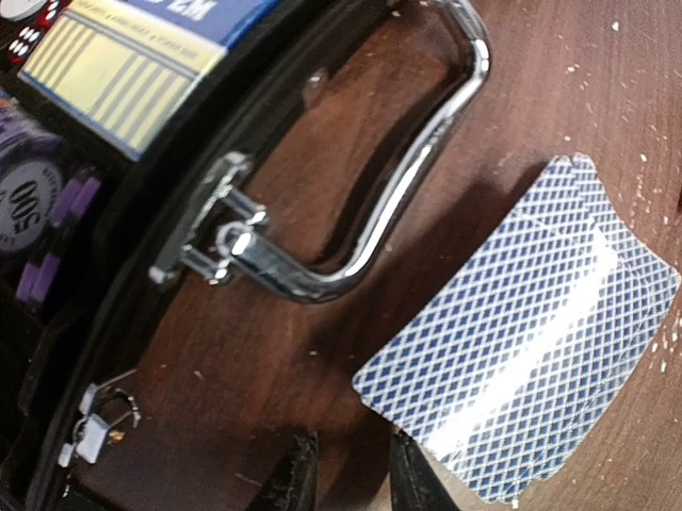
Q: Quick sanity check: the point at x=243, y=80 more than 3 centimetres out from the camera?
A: yes
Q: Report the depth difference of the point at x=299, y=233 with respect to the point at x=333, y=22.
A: The point at x=299, y=233 sits 2.9 centimetres further back.
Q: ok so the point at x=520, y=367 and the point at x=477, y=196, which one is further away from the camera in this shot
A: The farther one is the point at x=477, y=196.
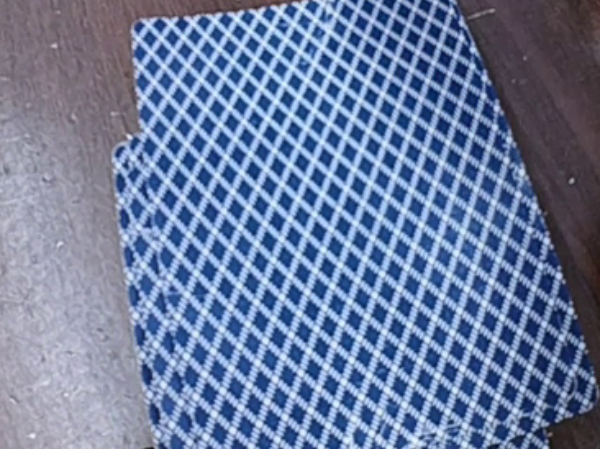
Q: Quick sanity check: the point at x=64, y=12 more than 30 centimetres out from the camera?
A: no
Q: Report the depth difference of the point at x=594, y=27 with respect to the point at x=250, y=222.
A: The point at x=594, y=27 sits 3.4 centimetres further back.
